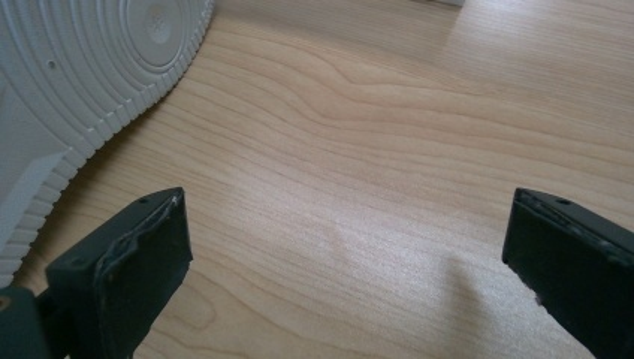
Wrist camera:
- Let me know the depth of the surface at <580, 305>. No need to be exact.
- about 7 cm
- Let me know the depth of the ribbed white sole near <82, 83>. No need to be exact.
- about 12 cm
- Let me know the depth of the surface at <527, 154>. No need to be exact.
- about 13 cm
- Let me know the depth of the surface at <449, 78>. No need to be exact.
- about 16 cm
